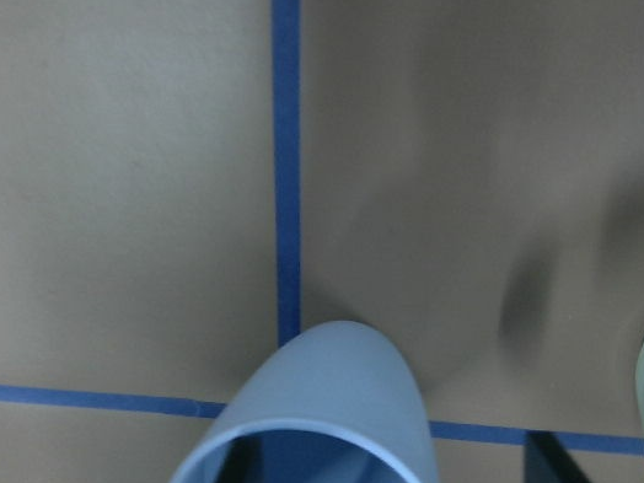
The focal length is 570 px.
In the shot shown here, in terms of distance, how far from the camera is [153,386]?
270 mm

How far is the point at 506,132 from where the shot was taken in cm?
20.5

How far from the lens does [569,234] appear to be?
217 mm

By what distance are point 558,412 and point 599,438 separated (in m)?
0.023

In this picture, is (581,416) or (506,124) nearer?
(506,124)

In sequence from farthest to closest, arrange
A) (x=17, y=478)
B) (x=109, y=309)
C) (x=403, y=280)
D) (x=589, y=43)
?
(x=17, y=478) → (x=109, y=309) → (x=403, y=280) → (x=589, y=43)

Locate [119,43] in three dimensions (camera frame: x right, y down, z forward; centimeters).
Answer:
(-7.2, -7.1, 20.9)

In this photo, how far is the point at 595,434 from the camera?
9.88 inches

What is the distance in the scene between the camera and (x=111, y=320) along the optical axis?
0.258m

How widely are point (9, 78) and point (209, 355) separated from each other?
0.137m

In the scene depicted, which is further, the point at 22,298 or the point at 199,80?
the point at 22,298

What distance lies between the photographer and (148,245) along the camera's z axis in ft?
0.789

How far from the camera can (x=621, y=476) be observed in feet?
0.847

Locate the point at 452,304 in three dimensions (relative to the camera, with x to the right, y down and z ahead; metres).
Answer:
(0.054, 0.026, 0.235)

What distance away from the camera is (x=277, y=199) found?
0.226m

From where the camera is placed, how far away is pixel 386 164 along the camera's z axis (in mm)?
215

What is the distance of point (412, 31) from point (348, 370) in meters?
0.118

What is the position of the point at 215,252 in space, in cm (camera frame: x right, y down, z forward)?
(-4.4, 0.5, 23.8)

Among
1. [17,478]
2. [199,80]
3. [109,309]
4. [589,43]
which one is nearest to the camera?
[589,43]

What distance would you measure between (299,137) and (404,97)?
0.042m

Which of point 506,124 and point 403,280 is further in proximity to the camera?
point 403,280

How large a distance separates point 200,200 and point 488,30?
4.88 inches

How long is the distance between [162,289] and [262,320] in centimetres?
4.5
